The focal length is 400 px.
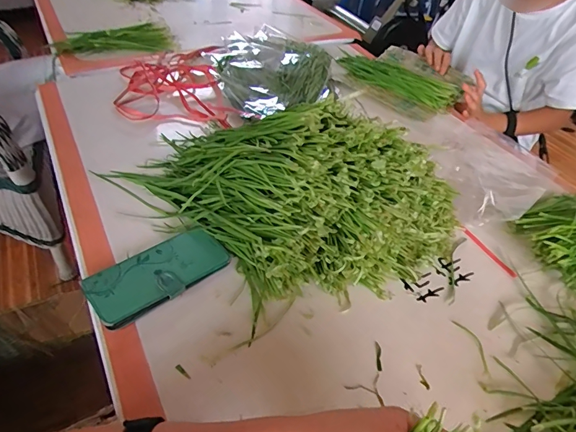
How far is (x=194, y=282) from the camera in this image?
0.48m

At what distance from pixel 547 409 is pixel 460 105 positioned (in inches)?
26.61

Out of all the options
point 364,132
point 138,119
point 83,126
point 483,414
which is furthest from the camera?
point 83,126

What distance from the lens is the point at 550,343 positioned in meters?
0.47

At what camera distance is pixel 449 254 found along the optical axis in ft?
1.80

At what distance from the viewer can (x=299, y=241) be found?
1.559ft

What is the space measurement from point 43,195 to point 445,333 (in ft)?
3.43

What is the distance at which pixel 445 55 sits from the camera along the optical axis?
0.96 m

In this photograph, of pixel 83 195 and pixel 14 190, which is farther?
pixel 14 190

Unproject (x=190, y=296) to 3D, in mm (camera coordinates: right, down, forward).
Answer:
(-115, 94, 470)

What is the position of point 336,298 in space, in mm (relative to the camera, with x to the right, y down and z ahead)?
(58, 100, 484)

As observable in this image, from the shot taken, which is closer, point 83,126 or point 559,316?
point 559,316

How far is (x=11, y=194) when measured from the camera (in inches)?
41.03

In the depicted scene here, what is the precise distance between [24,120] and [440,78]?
3.483ft

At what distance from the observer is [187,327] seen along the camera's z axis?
43.9cm

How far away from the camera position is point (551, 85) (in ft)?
3.06

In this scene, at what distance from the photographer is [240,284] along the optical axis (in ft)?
1.60

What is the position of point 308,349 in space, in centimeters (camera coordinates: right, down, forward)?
(2.2, 14.7, 44.0)

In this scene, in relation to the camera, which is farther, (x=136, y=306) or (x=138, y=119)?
(x=138, y=119)

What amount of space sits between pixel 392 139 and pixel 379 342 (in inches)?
9.44

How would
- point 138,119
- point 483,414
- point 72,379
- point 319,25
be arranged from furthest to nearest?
point 319,25, point 72,379, point 138,119, point 483,414

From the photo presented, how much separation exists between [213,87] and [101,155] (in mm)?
265

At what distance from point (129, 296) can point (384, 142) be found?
346mm
